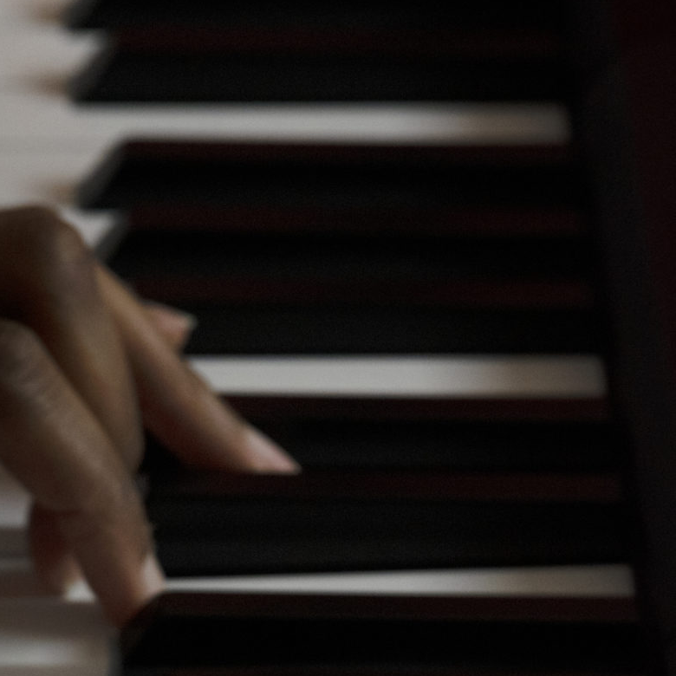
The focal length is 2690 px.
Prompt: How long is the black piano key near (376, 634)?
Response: 9.0cm

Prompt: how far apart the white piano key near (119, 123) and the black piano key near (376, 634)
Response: 13.7cm

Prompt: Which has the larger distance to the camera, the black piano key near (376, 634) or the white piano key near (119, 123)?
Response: the white piano key

